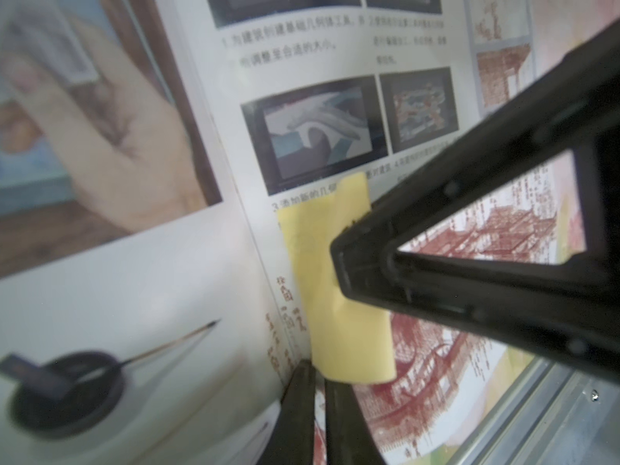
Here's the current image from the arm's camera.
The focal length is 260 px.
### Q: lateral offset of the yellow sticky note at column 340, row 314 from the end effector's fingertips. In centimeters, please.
Right by 0.6 cm

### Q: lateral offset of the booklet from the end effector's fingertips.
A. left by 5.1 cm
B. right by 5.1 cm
A

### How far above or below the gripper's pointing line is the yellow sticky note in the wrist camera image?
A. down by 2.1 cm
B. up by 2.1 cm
B

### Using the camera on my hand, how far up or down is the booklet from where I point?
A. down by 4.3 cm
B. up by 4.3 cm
B

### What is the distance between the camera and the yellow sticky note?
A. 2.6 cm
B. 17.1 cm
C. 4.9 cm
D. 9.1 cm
D

